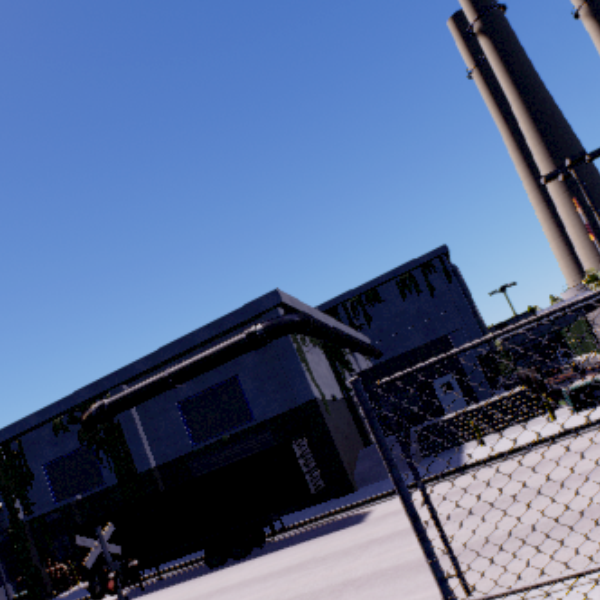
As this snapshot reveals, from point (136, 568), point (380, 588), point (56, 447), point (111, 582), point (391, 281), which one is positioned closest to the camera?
point (111, 582)

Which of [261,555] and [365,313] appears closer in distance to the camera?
[261,555]

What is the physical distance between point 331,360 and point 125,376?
46.3ft

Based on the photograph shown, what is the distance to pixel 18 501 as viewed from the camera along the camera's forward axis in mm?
32632

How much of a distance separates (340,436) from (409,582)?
71.4 feet

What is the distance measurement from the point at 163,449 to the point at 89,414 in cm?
455

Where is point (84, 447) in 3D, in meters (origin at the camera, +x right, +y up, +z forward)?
(-12.86, -8.80, 32.10)

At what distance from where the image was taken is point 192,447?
30.3 metres

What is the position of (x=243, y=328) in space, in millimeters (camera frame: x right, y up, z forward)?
(-3152, -1658, 30628)

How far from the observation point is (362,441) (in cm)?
3746

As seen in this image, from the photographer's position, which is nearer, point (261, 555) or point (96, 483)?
point (261, 555)

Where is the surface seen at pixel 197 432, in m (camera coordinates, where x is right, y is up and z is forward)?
(-5.66, -7.38, 30.52)

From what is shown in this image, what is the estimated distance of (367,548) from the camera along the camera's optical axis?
1502 cm

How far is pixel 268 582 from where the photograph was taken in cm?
1513

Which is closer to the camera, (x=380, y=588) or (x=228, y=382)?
(x=380, y=588)

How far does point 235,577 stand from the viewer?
58.3ft

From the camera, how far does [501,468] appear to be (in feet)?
66.1

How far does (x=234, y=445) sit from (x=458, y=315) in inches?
1307

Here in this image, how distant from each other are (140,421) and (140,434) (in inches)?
33.9

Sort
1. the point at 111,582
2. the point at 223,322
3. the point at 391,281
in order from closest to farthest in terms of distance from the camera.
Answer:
the point at 111,582 → the point at 223,322 → the point at 391,281

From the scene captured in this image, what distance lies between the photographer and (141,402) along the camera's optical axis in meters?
30.0

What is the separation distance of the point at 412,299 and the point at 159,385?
34.5 metres

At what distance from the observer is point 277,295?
95.8 ft
